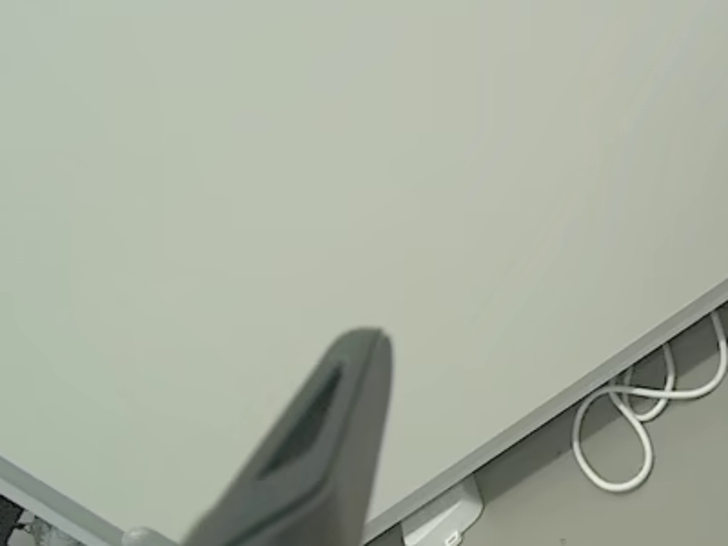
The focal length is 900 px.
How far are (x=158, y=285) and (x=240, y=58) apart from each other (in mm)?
226

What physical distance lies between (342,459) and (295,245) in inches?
28.04

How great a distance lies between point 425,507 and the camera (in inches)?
39.07

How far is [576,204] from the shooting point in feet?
2.445

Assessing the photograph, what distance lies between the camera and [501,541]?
90.0 cm

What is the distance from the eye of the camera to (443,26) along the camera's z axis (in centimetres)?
68.1

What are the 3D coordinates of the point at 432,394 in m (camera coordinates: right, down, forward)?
(0.066, 0.119, 0.870)

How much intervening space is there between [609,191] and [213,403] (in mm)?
433

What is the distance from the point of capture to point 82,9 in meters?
0.713

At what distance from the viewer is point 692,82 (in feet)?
2.216

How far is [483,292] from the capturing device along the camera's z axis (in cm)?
80.2

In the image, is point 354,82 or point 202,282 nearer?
point 354,82

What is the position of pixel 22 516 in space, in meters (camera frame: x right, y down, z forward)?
(-0.706, 0.518, 2.047)

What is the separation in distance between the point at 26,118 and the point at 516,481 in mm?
573

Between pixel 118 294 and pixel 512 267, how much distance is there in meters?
0.346

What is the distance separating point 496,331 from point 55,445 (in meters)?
0.453

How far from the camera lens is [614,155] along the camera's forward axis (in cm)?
71.8

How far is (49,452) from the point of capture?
0.957 metres

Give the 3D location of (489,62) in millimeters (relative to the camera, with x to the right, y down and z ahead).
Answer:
(96, -163, 691)
